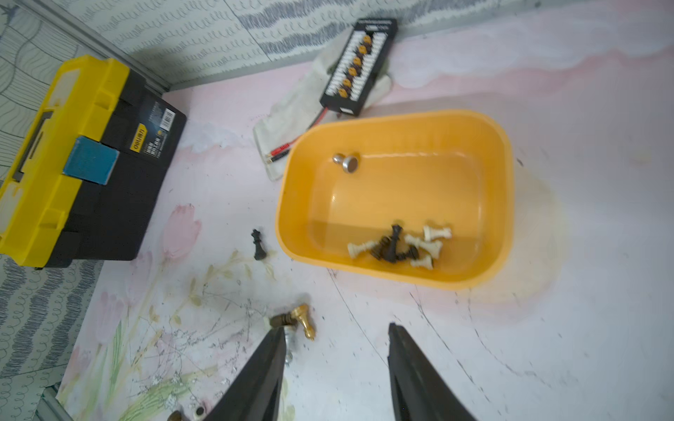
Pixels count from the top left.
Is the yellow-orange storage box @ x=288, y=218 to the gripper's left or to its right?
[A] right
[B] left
[B]

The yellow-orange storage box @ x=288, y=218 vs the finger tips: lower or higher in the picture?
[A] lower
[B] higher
[B]

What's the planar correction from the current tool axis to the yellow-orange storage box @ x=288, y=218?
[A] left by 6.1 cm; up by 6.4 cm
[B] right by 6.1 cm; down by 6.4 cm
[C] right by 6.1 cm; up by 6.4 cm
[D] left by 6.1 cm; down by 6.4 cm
[D]

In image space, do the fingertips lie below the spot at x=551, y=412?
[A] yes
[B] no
[B]

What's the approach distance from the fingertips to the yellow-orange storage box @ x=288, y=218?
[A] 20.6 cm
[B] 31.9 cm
[A]

